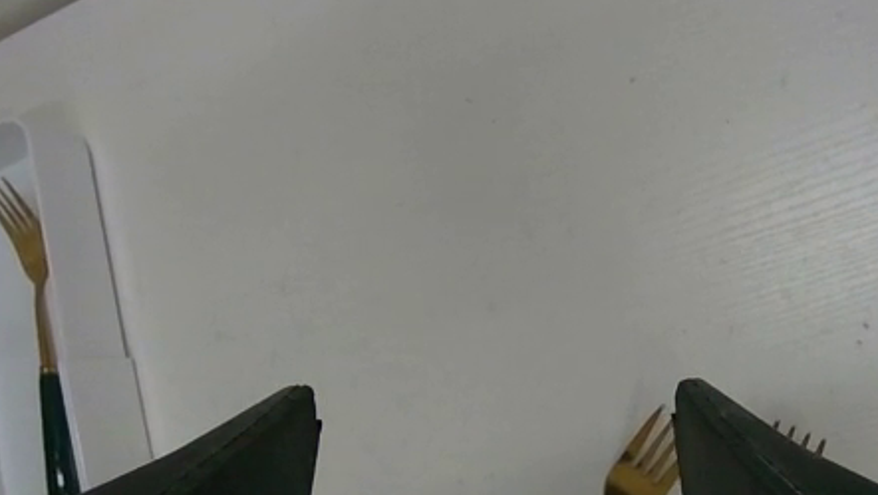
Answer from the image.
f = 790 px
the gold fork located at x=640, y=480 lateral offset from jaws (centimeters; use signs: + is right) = 5
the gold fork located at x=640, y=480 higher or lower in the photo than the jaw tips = lower
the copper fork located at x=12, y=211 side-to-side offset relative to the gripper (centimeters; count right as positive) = -27
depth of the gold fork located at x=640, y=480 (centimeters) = 32
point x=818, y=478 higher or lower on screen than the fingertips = lower
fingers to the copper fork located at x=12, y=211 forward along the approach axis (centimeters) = 23
